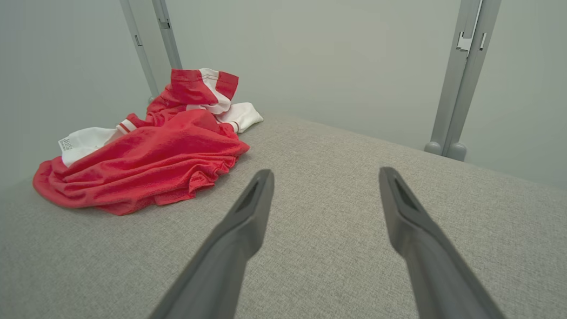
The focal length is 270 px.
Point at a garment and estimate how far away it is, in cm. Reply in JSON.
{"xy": [148, 161], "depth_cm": 31.0}
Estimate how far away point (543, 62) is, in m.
0.498
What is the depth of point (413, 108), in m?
0.653
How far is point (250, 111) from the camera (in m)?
0.478
